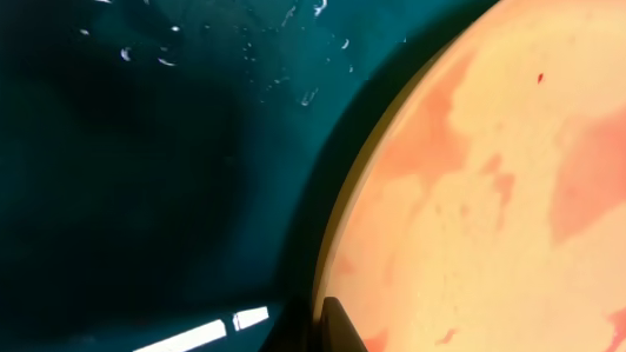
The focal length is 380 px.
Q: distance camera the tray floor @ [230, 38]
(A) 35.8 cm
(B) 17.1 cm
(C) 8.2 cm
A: C
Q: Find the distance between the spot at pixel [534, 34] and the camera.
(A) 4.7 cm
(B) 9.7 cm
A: B
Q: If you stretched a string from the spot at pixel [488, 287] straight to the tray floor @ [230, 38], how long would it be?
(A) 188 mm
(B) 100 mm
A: B
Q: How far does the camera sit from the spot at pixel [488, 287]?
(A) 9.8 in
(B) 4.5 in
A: B
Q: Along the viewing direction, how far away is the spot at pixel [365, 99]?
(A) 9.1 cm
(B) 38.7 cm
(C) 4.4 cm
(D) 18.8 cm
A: A
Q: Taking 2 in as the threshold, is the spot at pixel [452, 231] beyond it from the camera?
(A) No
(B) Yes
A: B
